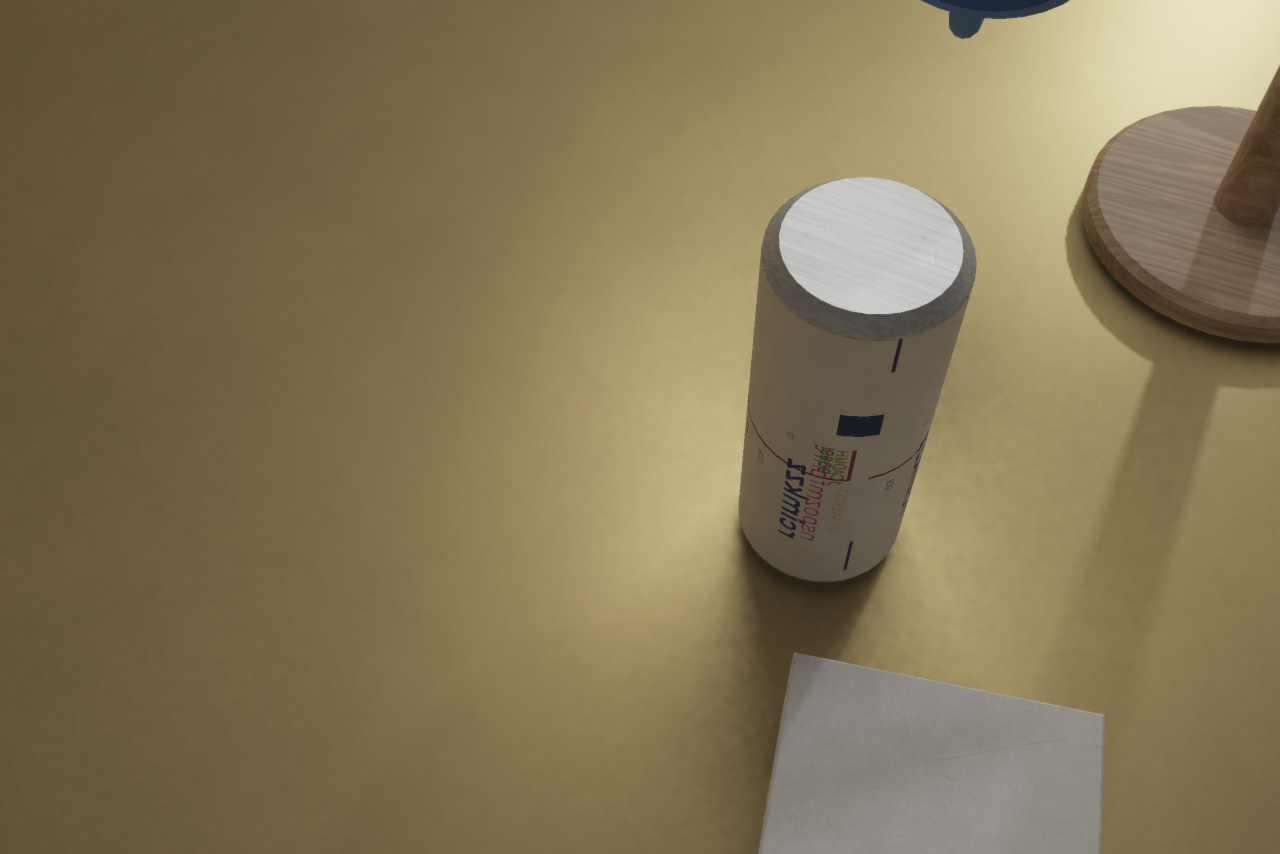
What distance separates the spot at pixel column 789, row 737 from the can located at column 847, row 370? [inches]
3.9 inches
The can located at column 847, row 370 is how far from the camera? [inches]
12.4 inches
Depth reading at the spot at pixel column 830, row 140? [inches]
20.7 inches
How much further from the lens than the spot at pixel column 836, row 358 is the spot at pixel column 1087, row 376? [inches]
5.7 inches
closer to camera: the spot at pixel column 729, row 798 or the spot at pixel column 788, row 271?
the spot at pixel column 788, row 271
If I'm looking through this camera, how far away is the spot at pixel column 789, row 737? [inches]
13.2 inches
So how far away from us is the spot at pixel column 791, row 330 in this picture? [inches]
12.4 inches
